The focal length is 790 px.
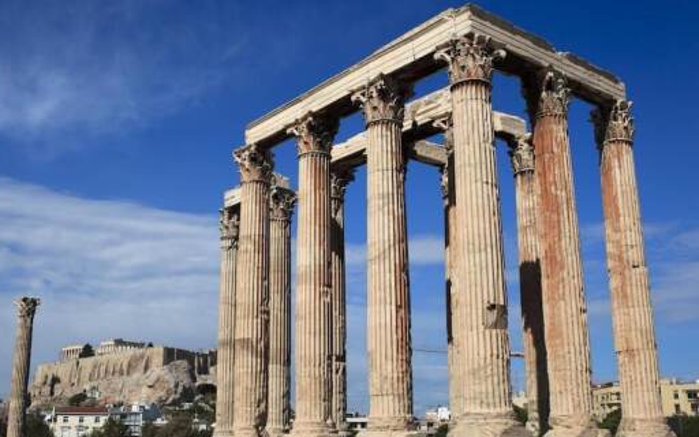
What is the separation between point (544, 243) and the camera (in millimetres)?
28382

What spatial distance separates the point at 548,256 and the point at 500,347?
18.8ft

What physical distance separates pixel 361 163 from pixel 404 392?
15187 mm

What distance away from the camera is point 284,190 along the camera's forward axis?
41695 mm

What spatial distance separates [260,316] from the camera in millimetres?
35468

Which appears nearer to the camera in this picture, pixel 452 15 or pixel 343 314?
pixel 452 15

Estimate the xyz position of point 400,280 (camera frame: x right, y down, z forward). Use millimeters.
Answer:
(1812, 2204, 28059)

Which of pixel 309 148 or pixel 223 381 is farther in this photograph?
pixel 223 381

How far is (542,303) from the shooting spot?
100 feet

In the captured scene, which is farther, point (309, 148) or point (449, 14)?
point (309, 148)

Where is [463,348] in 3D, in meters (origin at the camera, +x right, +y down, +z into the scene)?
(3.44, 3.94, 23.98)

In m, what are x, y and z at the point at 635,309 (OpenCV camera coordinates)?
(10.63, 3.38, 29.77)

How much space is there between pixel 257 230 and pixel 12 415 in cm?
4904

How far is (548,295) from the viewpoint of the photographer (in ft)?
91.2

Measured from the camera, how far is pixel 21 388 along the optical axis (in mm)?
72962

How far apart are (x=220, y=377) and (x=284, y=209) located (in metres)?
9.30

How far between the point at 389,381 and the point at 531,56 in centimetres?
1268

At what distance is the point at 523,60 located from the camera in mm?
28699

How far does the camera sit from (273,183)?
4155 cm

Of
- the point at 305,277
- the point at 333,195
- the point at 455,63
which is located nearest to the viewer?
the point at 455,63

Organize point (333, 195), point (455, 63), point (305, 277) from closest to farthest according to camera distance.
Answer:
point (455, 63)
point (305, 277)
point (333, 195)

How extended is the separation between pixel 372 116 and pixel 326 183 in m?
4.42

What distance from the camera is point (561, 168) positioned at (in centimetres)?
2854
